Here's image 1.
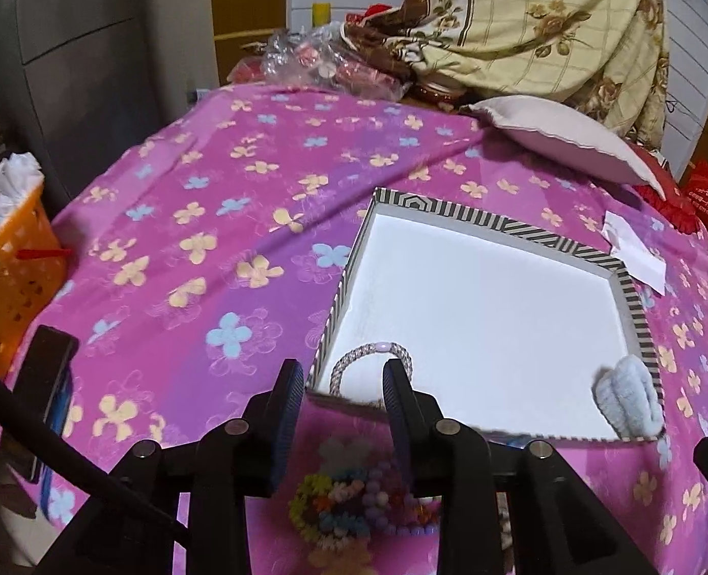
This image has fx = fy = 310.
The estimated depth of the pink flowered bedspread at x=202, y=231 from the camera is 32.0 centimetres.
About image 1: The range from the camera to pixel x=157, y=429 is 18.6 centimetres.
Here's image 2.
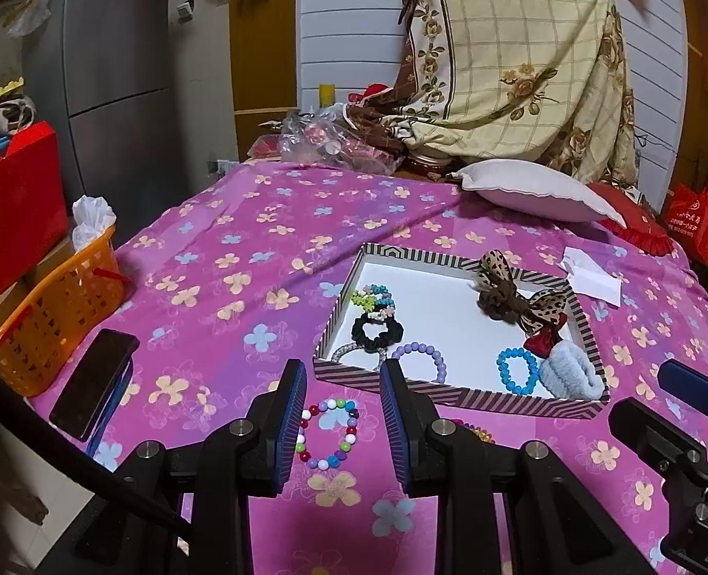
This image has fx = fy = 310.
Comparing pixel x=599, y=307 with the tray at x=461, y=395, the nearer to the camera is the tray at x=461, y=395.
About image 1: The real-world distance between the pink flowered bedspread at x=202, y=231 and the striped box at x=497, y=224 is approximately 33.0 centimetres.
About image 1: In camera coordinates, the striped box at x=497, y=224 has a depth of 31.7 centimetres.
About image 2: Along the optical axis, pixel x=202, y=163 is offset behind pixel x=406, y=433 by 143.7 centimetres.
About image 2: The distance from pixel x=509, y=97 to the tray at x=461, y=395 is 101.2 centimetres.
